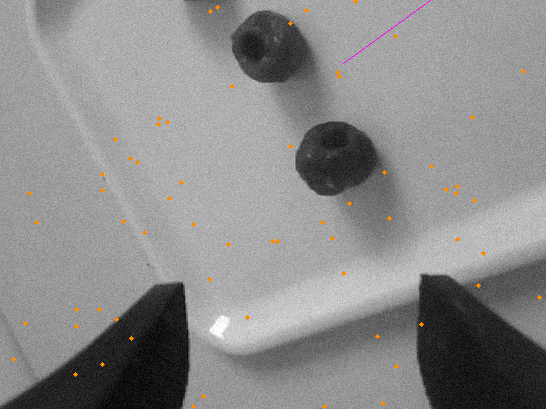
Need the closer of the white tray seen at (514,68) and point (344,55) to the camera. white tray seen at (514,68)
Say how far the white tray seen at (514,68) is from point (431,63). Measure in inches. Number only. 1.0
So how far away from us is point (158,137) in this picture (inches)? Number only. 9.5
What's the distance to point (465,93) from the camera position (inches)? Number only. 6.6
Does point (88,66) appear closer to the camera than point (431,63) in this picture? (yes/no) no
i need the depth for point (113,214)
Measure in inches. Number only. 10.9
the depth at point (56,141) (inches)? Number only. 11.1
